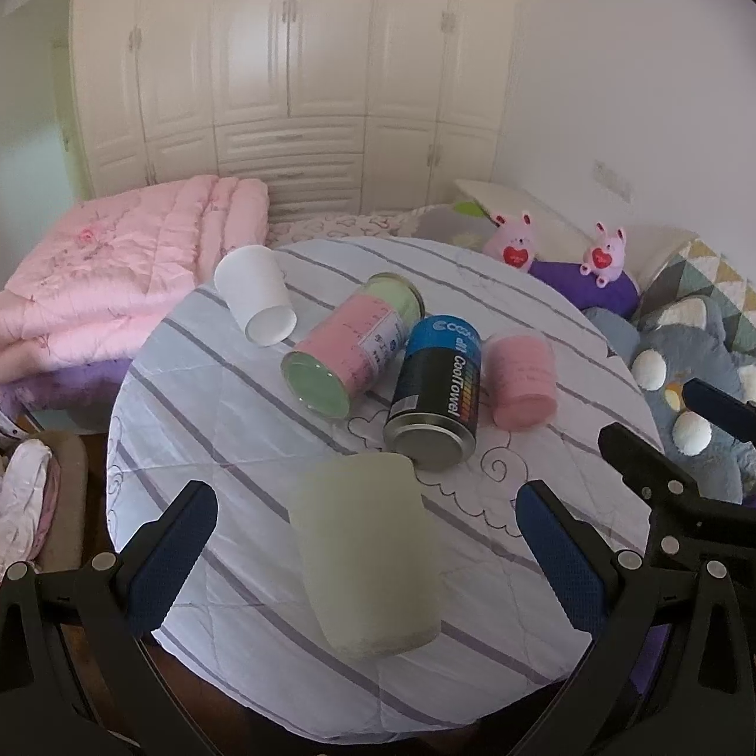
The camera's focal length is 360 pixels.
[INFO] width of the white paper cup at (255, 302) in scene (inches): 2.3
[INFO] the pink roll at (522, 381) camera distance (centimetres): 25.9
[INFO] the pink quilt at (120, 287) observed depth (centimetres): 68.8
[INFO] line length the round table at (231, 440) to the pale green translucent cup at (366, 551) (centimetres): 15.4
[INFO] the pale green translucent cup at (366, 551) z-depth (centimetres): 16.1
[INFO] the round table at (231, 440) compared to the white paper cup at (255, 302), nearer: round table
